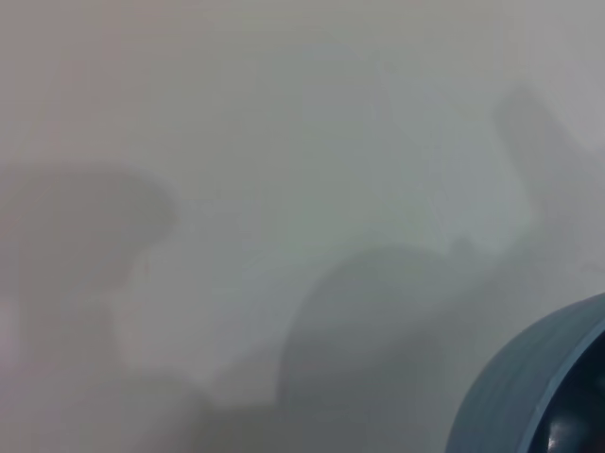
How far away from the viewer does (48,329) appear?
8.08 inches

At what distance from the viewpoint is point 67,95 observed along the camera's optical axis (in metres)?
0.239

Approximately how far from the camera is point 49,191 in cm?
22.2

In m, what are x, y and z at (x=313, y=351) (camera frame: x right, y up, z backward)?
(0.007, -0.051, -0.239)

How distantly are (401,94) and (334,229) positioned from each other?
0.307 feet

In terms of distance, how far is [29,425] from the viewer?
193 millimetres

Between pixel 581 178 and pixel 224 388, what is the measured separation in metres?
0.241

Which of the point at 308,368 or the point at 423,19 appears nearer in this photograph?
the point at 308,368

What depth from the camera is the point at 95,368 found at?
0.206 metres

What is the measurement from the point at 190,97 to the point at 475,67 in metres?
0.173

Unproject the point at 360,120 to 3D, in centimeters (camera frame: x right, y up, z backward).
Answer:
(3.3, 5.5, -29.2)

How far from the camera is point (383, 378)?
246 millimetres

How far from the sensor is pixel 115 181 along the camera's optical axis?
234 millimetres

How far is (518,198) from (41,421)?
0.249 m

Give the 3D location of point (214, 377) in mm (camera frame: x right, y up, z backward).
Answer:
(-31, -57, -220)

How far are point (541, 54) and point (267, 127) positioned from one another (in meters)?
0.200

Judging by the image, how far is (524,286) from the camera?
0.957 feet

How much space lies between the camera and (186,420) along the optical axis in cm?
21.1

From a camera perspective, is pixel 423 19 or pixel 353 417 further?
pixel 423 19

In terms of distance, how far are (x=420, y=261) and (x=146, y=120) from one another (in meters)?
0.141

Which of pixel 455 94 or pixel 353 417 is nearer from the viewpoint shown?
pixel 353 417
